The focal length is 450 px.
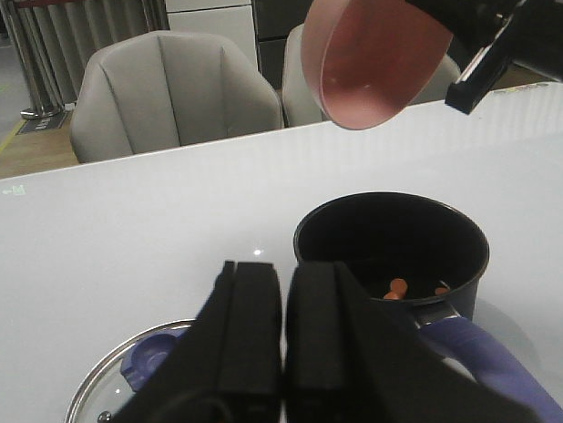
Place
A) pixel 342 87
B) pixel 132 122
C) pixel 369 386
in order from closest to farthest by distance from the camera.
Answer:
pixel 369 386 < pixel 342 87 < pixel 132 122

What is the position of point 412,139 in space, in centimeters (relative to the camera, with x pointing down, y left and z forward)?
(-13.1, -24.0, 81.5)

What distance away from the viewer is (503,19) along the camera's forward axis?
281mm

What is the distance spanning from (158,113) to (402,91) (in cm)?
87.1

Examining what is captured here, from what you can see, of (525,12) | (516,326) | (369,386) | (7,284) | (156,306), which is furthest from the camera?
(7,284)

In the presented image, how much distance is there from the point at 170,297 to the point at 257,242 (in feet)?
0.430

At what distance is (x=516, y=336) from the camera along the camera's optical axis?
1.356ft

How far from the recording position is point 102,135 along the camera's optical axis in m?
1.011

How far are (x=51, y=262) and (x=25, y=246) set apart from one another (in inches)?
2.66

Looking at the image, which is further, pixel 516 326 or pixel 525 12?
pixel 516 326

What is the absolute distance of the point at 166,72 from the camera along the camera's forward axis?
1.112m

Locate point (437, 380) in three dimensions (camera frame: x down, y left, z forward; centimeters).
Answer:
(2.4, -2.3, 6.7)

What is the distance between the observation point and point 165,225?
0.635m

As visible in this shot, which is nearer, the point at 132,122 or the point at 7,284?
the point at 7,284

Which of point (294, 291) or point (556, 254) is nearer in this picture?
point (294, 291)

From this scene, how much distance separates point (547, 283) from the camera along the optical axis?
18.39 inches

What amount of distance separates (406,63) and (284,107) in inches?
29.79

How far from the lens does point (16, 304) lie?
515 mm

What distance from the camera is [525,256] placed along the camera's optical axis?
50.7 centimetres

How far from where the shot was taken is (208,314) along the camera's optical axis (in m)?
0.091

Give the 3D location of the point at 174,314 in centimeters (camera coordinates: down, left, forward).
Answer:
(10.8, 11.3, 48.1)

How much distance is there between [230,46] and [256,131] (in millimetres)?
226

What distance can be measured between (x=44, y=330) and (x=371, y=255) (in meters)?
0.355
